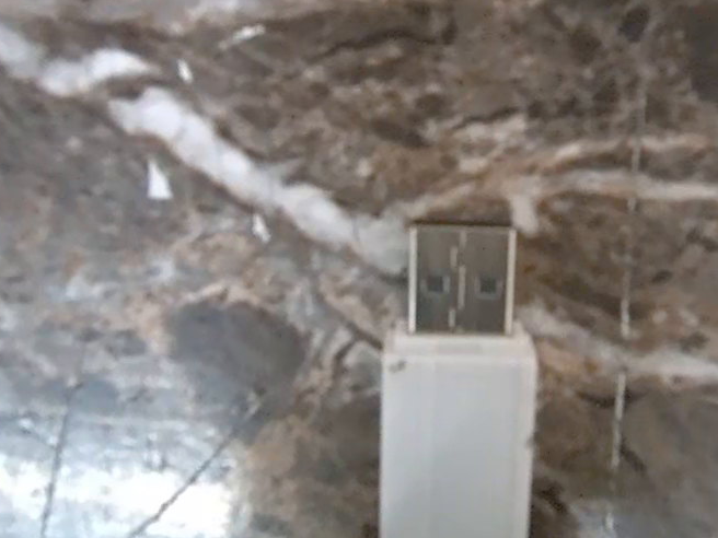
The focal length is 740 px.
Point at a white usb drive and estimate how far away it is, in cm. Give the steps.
Location: (460, 360)
Edge pixels: (381, 447), (532, 451)
Size in the image = sqrt((532 - 381)**2 + (451 - 447)**2) = 151 px
True size ~ 1.8 cm
Depth = focal length * true size / size in the image = 740 * 1.8 / 151 = 8.8 cm
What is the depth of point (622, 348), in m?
0.092
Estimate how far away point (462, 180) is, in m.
0.088
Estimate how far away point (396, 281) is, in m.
0.090
